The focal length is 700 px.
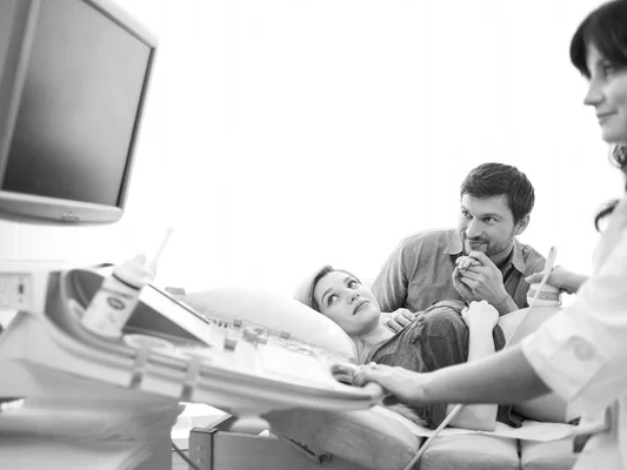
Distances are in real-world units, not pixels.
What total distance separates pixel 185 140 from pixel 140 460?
6.20 ft

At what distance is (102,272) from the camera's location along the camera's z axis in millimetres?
947

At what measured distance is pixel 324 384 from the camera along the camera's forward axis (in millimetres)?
972

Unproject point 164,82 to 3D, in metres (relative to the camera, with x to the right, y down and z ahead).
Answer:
(-0.57, -0.58, 2.67)

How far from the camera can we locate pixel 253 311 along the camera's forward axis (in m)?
1.65

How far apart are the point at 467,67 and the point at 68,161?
2396mm

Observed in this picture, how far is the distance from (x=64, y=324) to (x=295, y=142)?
6.94 ft

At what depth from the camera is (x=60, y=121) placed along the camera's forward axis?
984mm

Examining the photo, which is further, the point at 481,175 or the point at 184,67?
the point at 184,67

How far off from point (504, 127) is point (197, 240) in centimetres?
142

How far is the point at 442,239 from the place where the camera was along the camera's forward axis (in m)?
2.40

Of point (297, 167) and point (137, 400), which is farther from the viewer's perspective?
point (297, 167)

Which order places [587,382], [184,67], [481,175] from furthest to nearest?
[184,67] > [481,175] > [587,382]

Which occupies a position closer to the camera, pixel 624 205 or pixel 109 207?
pixel 624 205

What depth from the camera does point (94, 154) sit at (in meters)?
1.14

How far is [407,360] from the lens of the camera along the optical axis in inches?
65.0

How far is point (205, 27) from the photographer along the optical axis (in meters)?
2.75

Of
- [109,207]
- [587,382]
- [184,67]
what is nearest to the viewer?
[587,382]

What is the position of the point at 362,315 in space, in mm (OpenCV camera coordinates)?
(132, 216, 1886)

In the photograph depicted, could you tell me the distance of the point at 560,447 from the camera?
1.42m

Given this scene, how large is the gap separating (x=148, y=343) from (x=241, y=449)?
0.75 metres

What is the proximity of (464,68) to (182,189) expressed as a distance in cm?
135

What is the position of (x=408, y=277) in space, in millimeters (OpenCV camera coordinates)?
(319, 144, 2362)
